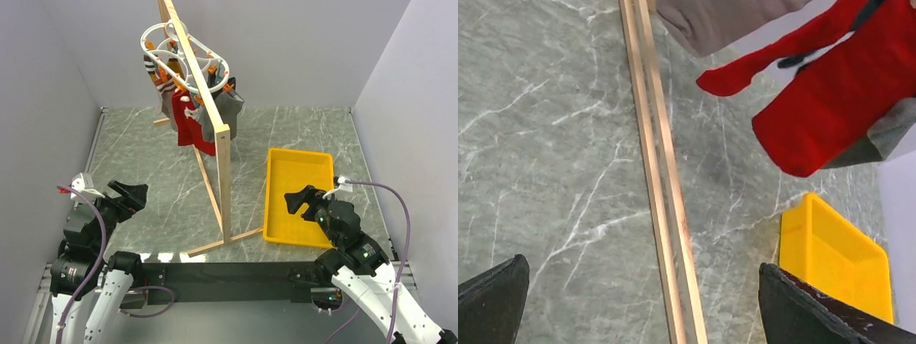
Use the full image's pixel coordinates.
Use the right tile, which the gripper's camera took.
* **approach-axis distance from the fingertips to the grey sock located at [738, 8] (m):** 0.302
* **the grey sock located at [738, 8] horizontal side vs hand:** right
